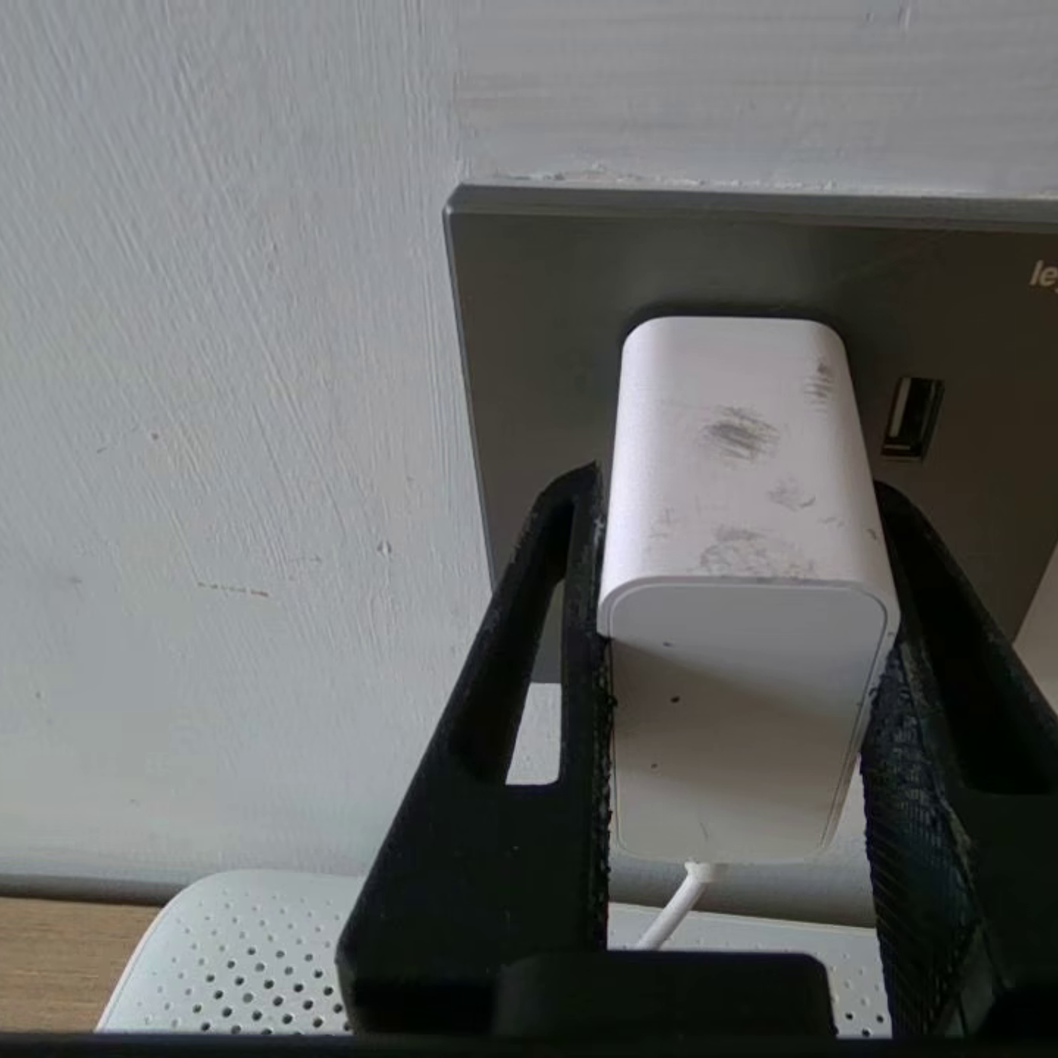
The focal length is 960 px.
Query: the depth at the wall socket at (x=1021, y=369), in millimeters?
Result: 120
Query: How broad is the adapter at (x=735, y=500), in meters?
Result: 0.029
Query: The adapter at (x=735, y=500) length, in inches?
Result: 2.7
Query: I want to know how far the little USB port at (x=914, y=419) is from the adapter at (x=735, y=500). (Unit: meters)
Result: 0.041
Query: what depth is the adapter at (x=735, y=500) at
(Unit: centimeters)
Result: 9.8
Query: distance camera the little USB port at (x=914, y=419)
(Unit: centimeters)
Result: 12.6
